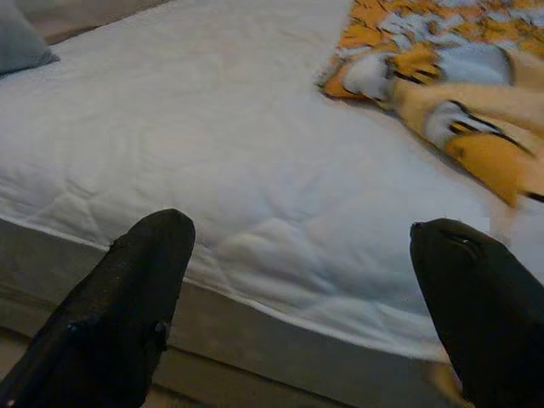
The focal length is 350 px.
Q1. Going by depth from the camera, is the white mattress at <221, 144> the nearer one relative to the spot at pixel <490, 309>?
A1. No

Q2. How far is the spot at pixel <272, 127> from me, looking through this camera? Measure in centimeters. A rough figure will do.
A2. 46 centimeters

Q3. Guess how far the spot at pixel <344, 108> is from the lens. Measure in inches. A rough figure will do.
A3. 19 inches

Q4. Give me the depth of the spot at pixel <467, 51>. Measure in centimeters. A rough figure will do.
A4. 42 centimeters

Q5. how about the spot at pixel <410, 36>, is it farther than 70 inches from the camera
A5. No

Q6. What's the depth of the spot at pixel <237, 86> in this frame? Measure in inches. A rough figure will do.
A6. 22 inches

